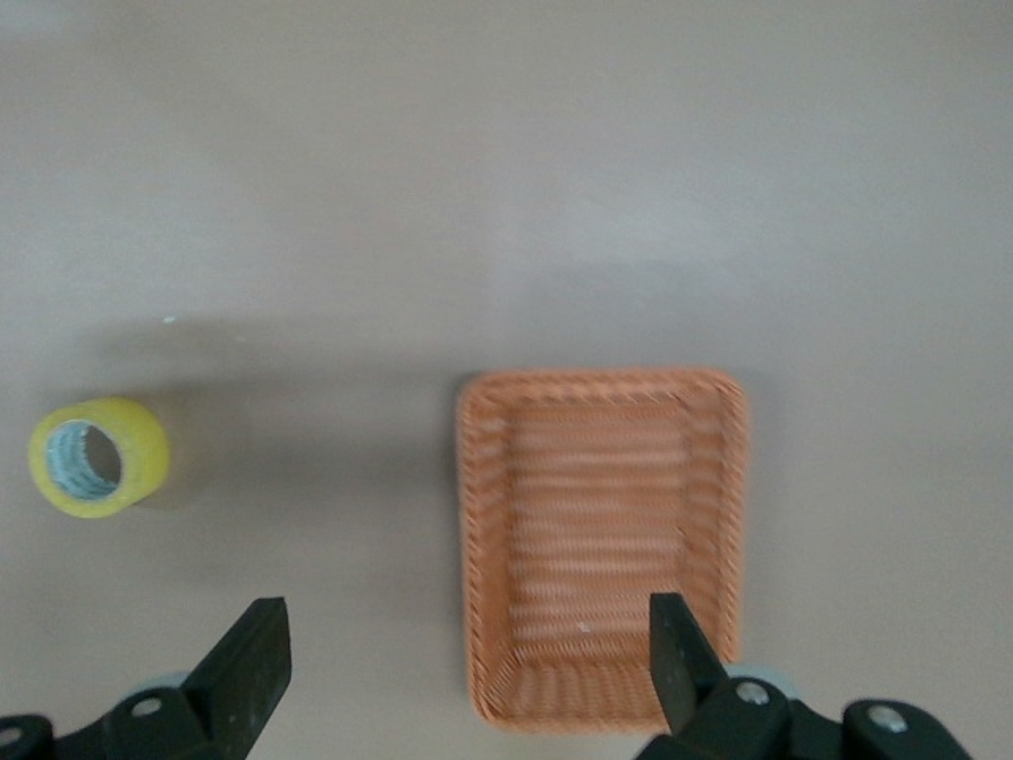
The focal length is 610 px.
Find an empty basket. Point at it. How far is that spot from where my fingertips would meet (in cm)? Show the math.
Where the fingertips would meet: pixel (470, 605), depth: about 16.4 cm
Empty basket: pixel (602, 539), depth: about 60.1 cm
Forward = object depth - fingertip depth = 60.1 - 16.4 = 43.7 cm
Right of the fingertips: about 10.1 cm
Down from the fingertips: about 9.4 cm
Total distance = sqrt(forward^2 + right^2 + down^2) = sqrt(43.7^2 + 10.1^2 + 9.4^2) = 45.8 cm
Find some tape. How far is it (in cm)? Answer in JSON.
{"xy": [98, 456], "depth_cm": 61.4}
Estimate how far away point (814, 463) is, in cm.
58.0
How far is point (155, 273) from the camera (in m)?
0.589
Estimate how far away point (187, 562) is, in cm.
63.0
